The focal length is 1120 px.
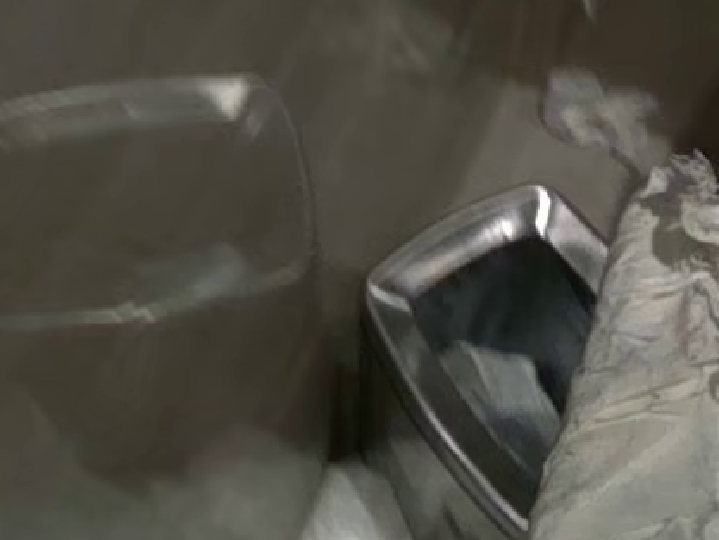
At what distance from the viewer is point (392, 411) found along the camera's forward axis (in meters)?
0.78

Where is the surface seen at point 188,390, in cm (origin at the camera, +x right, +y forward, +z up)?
(-7.8, 57.6, -5.8)

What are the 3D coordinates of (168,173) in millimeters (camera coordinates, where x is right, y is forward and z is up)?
(-69, 452, 37)

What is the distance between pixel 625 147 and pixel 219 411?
653mm

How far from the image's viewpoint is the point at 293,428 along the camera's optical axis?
0.82 m

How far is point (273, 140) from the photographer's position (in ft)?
1.81

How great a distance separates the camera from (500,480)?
710 millimetres

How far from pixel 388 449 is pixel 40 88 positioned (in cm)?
57.1

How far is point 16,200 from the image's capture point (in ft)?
1.16

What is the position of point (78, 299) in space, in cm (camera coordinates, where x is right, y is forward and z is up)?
(-9.4, 42.1, -1.0)

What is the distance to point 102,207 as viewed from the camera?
16.13 inches

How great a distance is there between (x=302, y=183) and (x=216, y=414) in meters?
0.13

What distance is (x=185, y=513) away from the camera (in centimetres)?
65.0

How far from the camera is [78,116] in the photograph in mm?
369

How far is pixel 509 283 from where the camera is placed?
0.83 metres

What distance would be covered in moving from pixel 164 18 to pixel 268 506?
50.8 cm

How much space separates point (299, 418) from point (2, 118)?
0.53 metres
